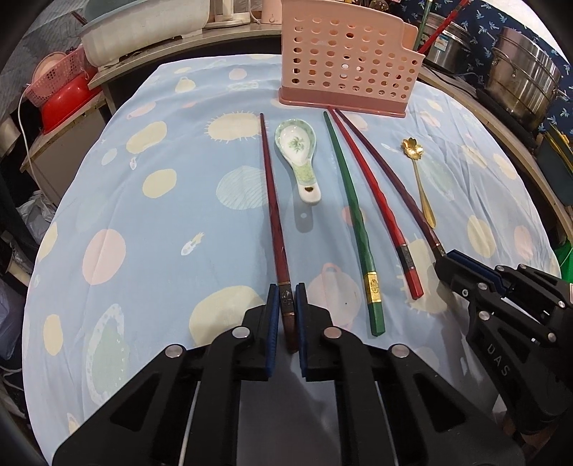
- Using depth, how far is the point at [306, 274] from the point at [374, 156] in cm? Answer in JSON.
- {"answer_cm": 14.4}
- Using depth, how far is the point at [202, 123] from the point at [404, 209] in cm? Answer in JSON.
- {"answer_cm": 23.1}
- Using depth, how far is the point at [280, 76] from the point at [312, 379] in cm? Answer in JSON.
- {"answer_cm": 39.4}
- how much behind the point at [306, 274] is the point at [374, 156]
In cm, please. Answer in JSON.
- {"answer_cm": 6.5}
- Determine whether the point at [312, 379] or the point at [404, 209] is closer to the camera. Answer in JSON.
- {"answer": "point at [312, 379]"}
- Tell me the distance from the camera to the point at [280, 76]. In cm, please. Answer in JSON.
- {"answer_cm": 30.2}
